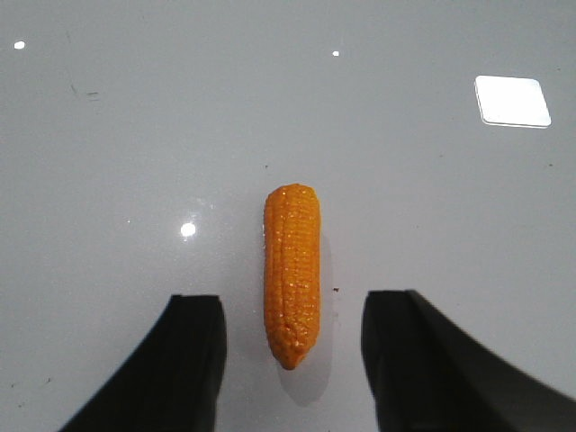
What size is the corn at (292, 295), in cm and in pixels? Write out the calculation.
Actual size: about 13.2 cm
Opposite edges: (292, 184), (292, 368)
Size in pixels = 368 - 184 = 184 px
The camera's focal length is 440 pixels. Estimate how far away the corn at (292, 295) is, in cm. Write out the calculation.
Distance = focal length * actual size / size in pixels = 440 * 13.2 / 184 = 31.6 cm
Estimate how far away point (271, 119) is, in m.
0.44
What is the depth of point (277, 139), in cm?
42.4
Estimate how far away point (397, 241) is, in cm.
36.4
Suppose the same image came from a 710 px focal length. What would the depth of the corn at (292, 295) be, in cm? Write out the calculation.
Distance = focal length * actual size / size in pixels = 710 * 13.2 / 184 = 50.9 cm
